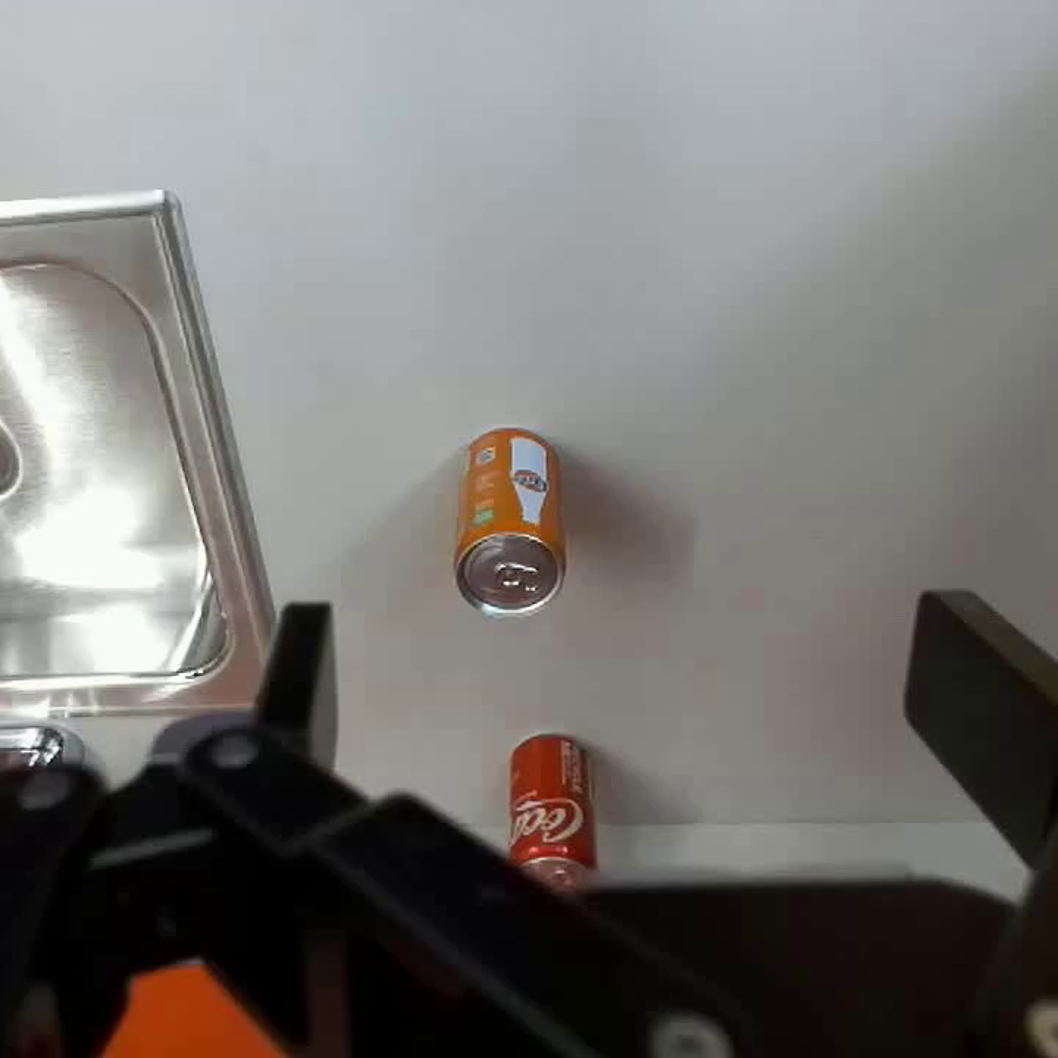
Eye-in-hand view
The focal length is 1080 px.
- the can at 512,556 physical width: 0.052m
